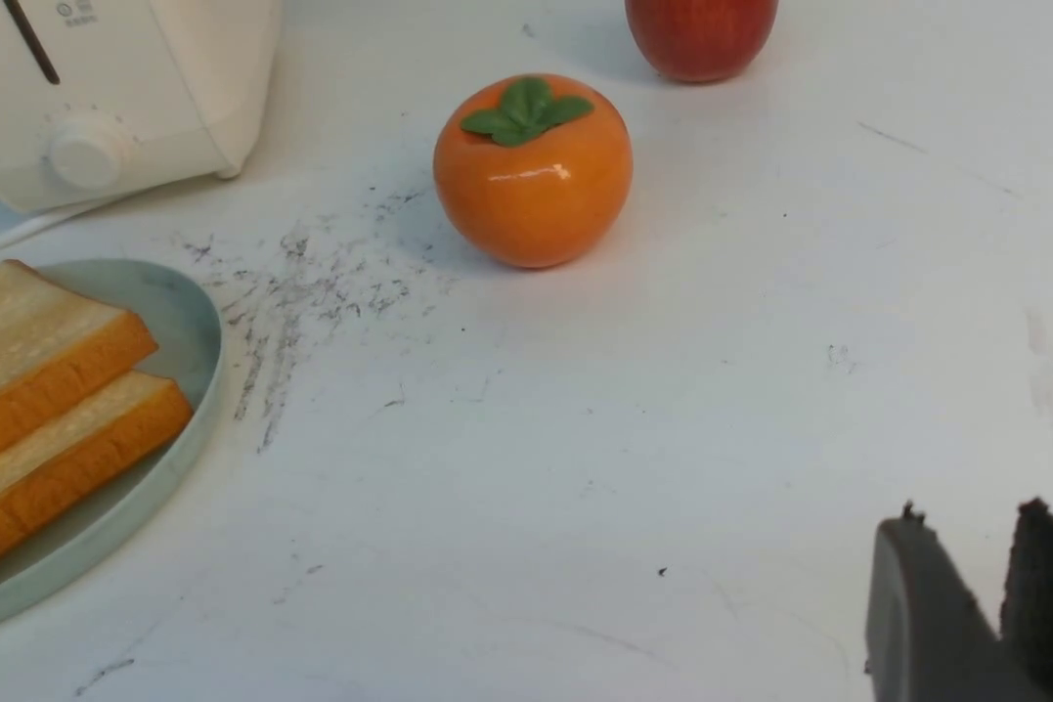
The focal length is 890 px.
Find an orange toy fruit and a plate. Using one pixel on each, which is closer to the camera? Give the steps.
Orange toy fruit: pixel (535, 148), depth ≈ 34.3 cm
Plate: pixel (130, 285), depth ≈ 38.9 cm
Depths: 34.3 < 38.9
Closer: orange toy fruit
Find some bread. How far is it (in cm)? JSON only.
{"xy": [91, 443], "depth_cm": 28.6}
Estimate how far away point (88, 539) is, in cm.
27.8
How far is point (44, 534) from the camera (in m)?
0.286
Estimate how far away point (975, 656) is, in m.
0.083
